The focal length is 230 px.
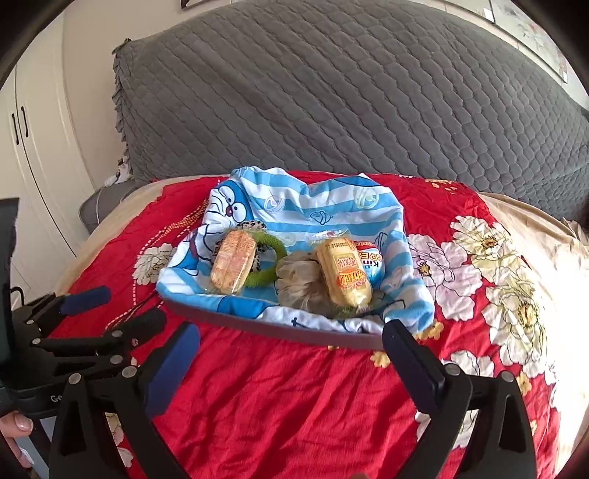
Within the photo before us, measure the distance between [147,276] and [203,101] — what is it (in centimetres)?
50.7

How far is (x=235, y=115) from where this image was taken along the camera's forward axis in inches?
20.25

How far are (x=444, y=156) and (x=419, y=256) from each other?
40.3 cm

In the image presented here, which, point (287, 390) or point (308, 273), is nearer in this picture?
point (287, 390)

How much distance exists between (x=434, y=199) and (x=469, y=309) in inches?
9.76

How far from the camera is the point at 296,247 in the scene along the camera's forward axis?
1.097 ft

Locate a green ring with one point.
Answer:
(274, 264)

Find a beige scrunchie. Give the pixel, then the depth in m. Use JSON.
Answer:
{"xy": [298, 283], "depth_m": 0.242}

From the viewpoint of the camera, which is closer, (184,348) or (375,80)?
(184,348)

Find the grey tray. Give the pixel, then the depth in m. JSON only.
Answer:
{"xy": [257, 325], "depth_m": 0.228}

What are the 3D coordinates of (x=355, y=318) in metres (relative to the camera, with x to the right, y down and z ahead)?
(0.058, 0.057, 0.202)

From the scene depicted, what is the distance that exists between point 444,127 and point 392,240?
17.93 inches

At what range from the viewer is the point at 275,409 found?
0.601ft

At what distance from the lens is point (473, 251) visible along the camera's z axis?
0.272 metres

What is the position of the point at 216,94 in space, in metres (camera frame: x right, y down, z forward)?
(-0.211, -0.450, 0.479)

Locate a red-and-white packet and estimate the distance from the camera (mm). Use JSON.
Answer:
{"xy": [370, 258], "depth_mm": 246}

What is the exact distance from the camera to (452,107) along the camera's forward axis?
38.3 centimetres

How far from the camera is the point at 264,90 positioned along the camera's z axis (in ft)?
1.519

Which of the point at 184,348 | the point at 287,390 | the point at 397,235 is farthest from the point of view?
the point at 397,235

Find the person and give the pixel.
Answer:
(20,423)

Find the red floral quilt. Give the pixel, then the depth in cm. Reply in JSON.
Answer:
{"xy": [294, 405], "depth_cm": 18.4}

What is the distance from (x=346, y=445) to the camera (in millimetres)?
146

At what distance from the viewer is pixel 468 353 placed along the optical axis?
0.571 ft
